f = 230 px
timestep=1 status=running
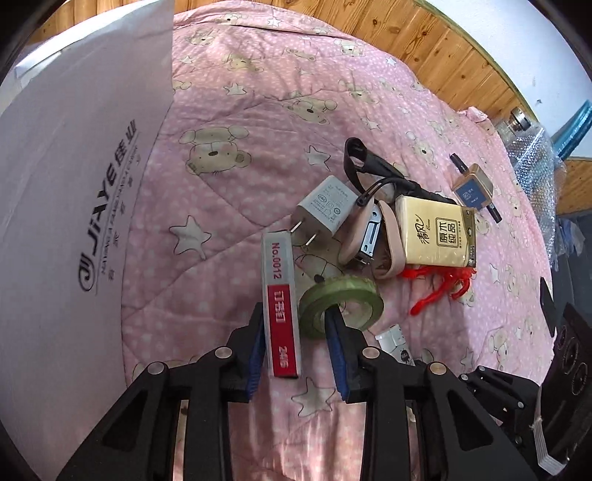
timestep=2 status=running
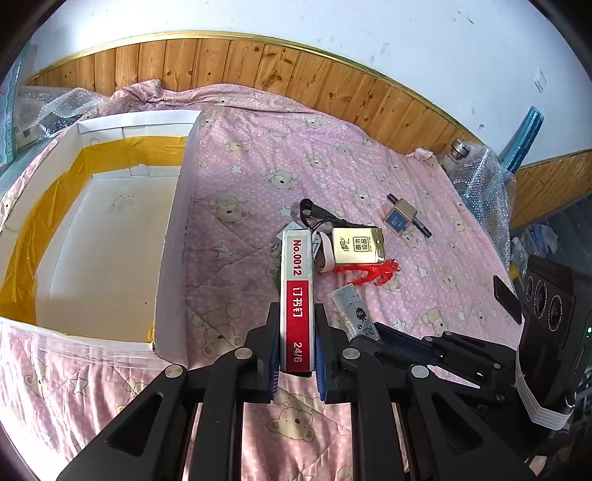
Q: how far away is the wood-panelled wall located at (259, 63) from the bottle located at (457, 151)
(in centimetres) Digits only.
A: 66.3
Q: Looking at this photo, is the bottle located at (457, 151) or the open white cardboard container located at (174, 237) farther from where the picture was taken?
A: bottle
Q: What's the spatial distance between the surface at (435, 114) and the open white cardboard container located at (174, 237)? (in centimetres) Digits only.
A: 81.8
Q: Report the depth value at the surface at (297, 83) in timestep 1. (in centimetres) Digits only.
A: 23.6
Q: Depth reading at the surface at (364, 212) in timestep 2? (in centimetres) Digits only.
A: 42.0
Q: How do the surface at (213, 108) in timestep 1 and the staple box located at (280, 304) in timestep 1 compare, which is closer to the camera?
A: staple box located at (280, 304) in timestep 1
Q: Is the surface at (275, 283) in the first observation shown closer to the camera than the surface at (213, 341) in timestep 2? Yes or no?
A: yes
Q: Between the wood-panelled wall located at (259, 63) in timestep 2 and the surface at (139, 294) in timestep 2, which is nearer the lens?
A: surface at (139, 294) in timestep 2
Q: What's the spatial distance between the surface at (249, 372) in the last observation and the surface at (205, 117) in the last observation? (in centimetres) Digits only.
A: 56.3
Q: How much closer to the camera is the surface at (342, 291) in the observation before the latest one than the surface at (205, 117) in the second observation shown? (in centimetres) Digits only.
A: 33.7
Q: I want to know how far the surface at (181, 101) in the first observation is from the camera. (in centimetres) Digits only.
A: 17.7
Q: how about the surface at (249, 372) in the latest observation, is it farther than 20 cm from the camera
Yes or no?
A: no
